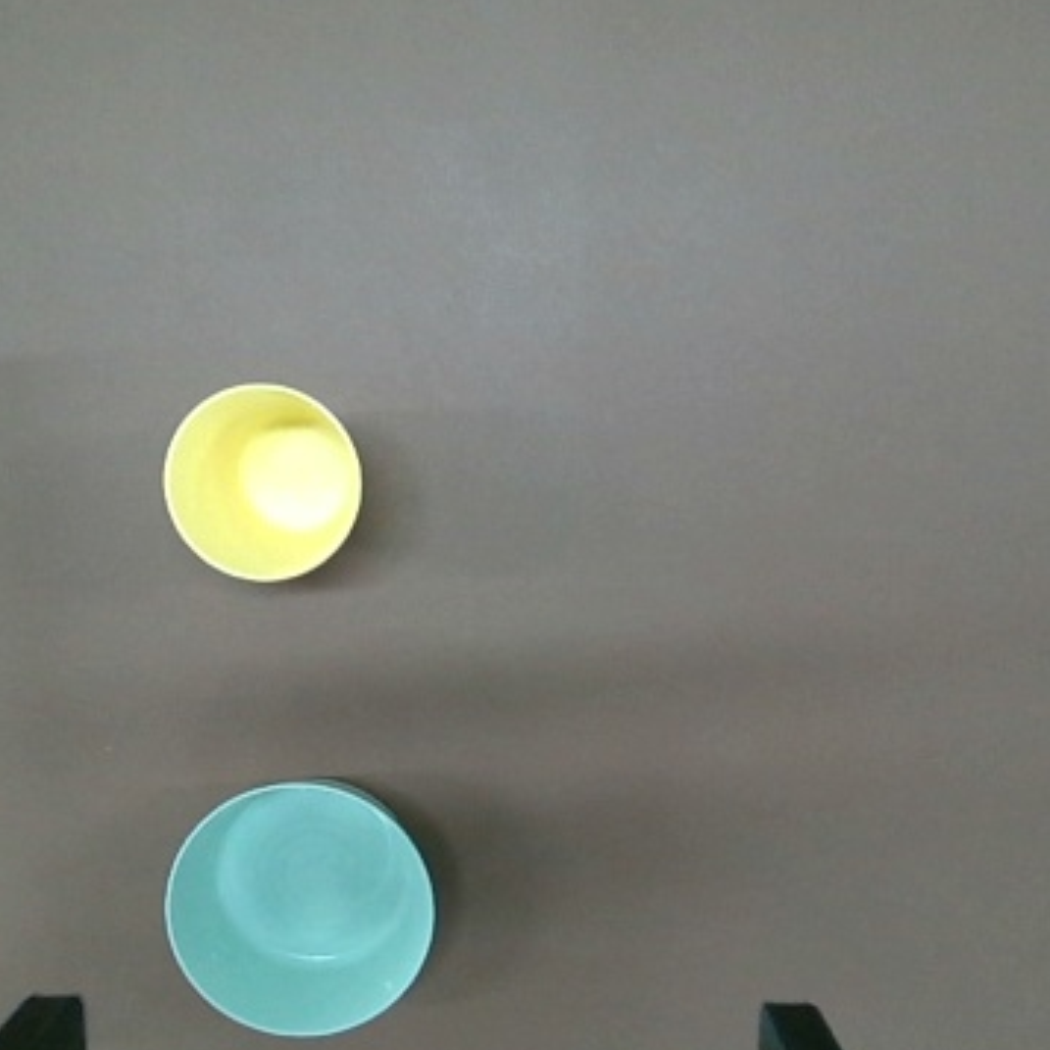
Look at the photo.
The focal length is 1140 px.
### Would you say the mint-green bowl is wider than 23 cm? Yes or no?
no

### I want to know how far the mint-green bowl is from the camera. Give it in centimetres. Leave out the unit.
55.5

